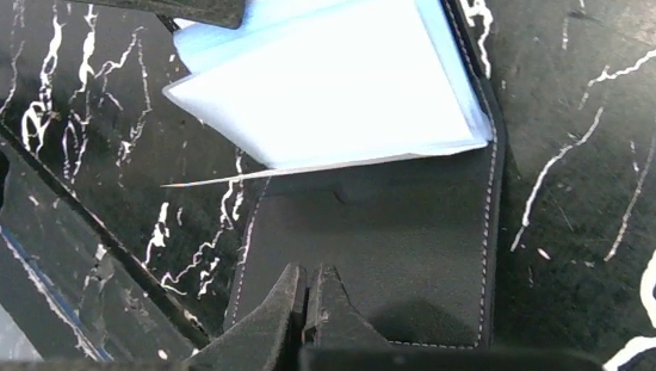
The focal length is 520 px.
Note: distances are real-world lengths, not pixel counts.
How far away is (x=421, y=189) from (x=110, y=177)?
197 mm

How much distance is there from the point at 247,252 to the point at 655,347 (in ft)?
0.52

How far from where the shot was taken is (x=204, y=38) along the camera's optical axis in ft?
0.58

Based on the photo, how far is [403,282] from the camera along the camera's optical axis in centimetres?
17.9

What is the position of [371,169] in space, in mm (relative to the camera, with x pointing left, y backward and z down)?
(-17, -199, -6)

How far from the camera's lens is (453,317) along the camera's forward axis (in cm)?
16.4

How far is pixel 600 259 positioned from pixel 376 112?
0.284 ft

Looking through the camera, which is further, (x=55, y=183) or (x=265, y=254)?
(x=55, y=183)

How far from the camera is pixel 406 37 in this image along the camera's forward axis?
0.490 ft

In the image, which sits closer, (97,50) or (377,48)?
(377,48)

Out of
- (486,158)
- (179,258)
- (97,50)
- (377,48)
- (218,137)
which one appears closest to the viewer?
(377,48)

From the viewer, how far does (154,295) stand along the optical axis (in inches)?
11.53

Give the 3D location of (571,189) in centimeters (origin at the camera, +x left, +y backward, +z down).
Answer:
(-7.9, -16.6, 0.1)

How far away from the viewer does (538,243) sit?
173mm

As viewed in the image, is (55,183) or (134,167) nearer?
(134,167)

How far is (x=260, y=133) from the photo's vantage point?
190mm

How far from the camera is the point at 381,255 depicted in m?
0.19

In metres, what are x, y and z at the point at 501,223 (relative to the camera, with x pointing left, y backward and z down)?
(-0.061, -0.180, 0.013)

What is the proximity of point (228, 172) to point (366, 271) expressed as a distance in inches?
3.72

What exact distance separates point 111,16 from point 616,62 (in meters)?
0.25

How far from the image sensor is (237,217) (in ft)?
0.82

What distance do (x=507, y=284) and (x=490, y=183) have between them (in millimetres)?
38

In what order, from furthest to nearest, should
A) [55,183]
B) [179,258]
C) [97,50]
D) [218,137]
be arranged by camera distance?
[55,183], [97,50], [179,258], [218,137]
